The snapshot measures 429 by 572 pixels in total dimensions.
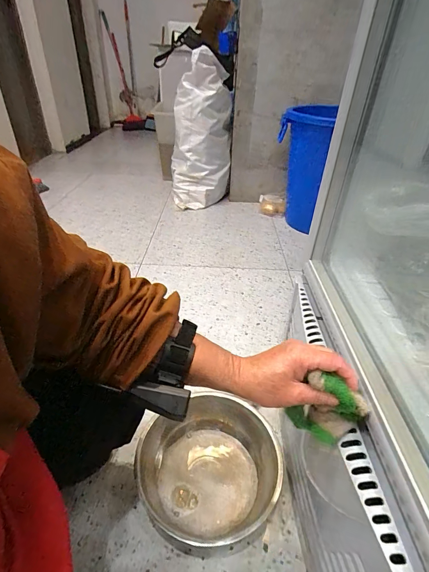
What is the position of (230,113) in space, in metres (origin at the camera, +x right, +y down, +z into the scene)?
(0.086, -0.918, 1.680)

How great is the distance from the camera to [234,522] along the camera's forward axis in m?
0.542

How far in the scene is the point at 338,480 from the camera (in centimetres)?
59.9

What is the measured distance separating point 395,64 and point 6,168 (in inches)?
35.39

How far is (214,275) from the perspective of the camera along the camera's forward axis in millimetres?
1197

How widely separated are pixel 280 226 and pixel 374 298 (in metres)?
1.133

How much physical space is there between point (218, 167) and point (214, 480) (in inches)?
59.22

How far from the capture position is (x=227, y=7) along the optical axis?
1.577m

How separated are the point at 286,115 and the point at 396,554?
1.596 metres

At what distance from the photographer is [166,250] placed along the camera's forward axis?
1338 mm

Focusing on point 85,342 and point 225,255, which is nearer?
point 85,342

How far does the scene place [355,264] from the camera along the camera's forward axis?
2.028 feet

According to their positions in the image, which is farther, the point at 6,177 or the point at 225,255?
the point at 225,255

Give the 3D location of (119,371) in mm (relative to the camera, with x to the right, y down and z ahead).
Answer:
(-103, 93, 343)

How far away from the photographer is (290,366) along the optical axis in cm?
35.1

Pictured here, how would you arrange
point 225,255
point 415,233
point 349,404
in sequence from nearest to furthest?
point 349,404, point 415,233, point 225,255

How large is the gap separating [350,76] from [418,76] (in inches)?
10.13

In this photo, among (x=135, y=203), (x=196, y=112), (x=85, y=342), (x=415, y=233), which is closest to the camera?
(x=85, y=342)

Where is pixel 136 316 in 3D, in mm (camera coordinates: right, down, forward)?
(-83, 33, 334)

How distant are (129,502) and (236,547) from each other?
0.199 metres

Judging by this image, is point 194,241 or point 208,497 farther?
point 194,241

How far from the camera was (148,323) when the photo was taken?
0.336m

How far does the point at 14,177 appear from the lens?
8.81 inches
